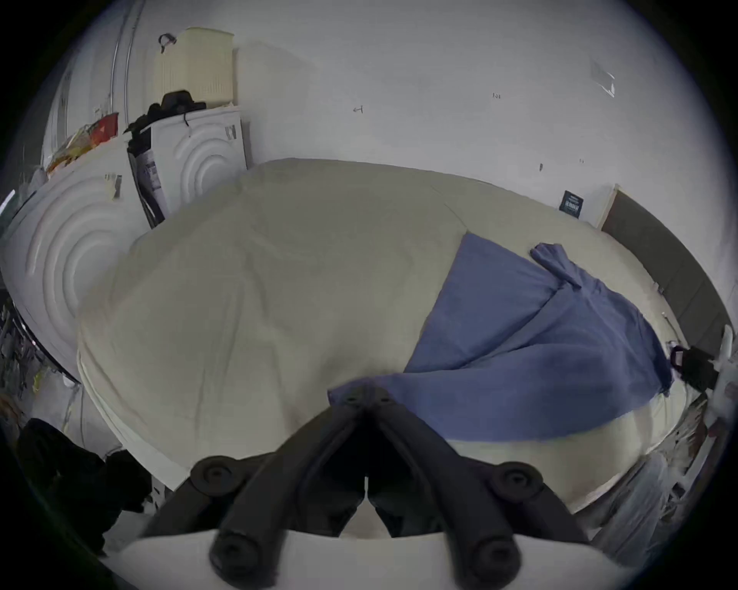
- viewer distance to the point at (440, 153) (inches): 34.3
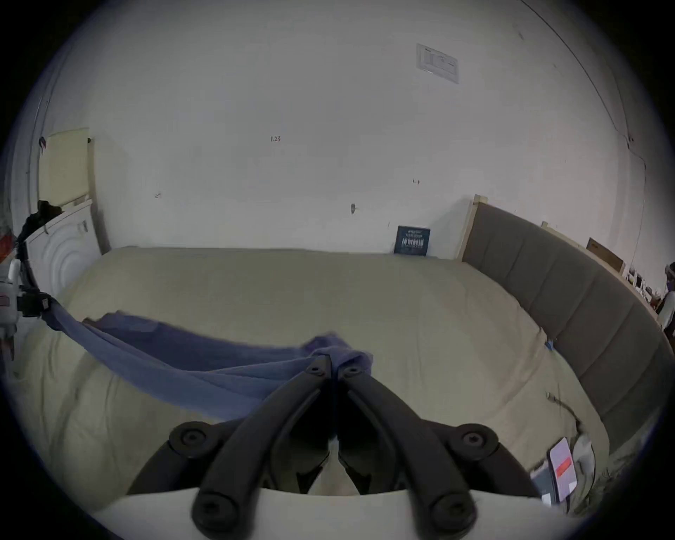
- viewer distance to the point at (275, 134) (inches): 25.5
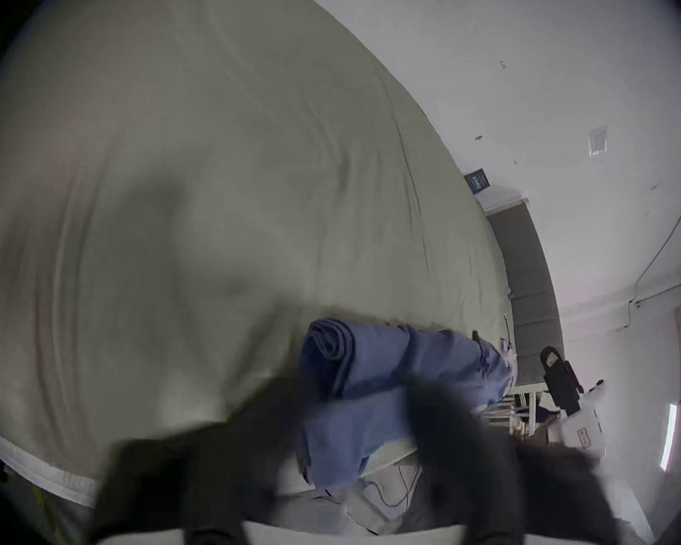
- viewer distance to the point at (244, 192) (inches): 5.8
